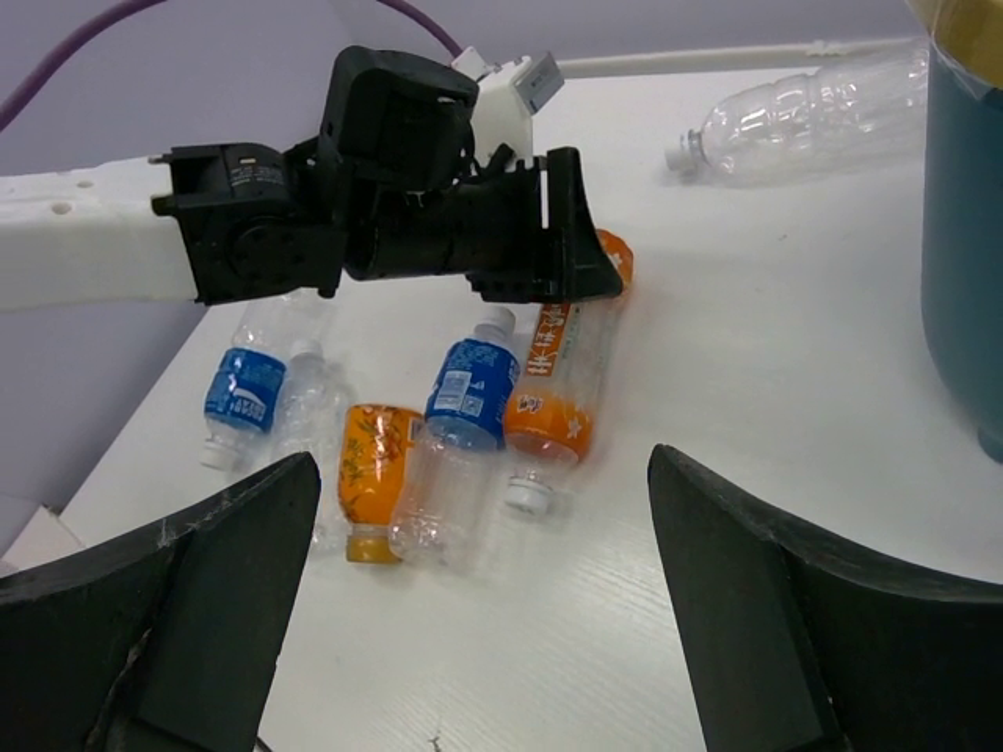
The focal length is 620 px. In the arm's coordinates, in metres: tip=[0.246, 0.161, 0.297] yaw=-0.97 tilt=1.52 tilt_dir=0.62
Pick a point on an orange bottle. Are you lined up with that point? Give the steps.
Orange bottle: at (555, 398)
Where the gripper would land if lowered straight down: (703, 675)
Offset right in the image ≈ -0.053 m
Offset up in the image ≈ 0.166 m
Image right, in the arm's axes = (cos(yaw), sin(yaw)) = (cos(-0.97), sin(-0.97)) = (0.565, -0.825)
Image up, in the arm's axes = (-sin(yaw), cos(yaw)) = (0.825, 0.565)
Move = offset right * image right + offset up * image up = -0.053 * (0.565, -0.825) + 0.166 * (0.825, 0.565) = (0.107, 0.138) m
Goal = tip + move = (0.246, 0.161) + (0.107, 0.138) = (0.353, 0.299) m
Length of the move = sqrt(0.107^2 + 0.138^2) = 0.175 m
Lined up (within 0.02 m)? 0.175 >= 0.02, so no
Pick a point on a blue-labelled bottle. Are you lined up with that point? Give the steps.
Blue-labelled bottle: at (461, 439)
Where the gripper would land if lowered straight down: (703, 675)
Offset right in the image ≈ -0.134 m
Offset up in the image ≈ 0.164 m
Image right, in the arm's axes = (cos(yaw), sin(yaw)) = (cos(-0.97), sin(-0.97)) = (0.565, -0.825)
Image up, in the arm's axes = (-sin(yaw), cos(yaw)) = (0.825, 0.565)
Move = offset right * image right + offset up * image up = -0.134 * (0.565, -0.825) + 0.164 * (0.825, 0.565) = (0.060, 0.203) m
Goal = tip + move = (0.246, 0.161) + (0.060, 0.203) = (0.306, 0.364) m
Length of the move = sqrt(0.060^2 + 0.203^2) = 0.212 m
Lined up (within 0.02 m)? 0.212 >= 0.02, so no
